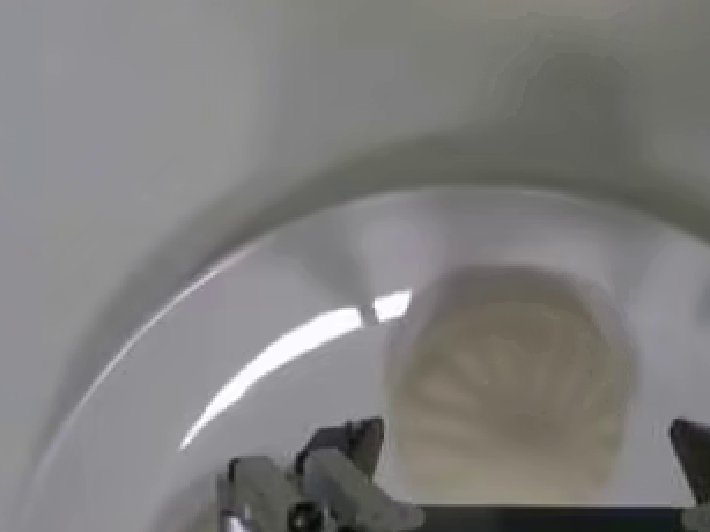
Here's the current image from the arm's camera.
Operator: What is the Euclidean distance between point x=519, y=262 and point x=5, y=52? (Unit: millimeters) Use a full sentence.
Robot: The distance of point x=519, y=262 from point x=5, y=52 is about 195 millimetres.
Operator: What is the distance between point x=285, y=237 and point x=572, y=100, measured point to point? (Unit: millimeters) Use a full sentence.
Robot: The vector from point x=285, y=237 to point x=572, y=100 has a length of 114 millimetres.
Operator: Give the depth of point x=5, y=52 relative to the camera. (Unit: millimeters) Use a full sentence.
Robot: Measured from the camera, point x=5, y=52 is 294 millimetres away.
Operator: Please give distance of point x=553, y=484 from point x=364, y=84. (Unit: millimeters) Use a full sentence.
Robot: distance from point x=553, y=484 to point x=364, y=84 is roughly 159 millimetres
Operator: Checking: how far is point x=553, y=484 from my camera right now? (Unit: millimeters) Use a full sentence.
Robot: The range from the camera to point x=553, y=484 is 266 millimetres.
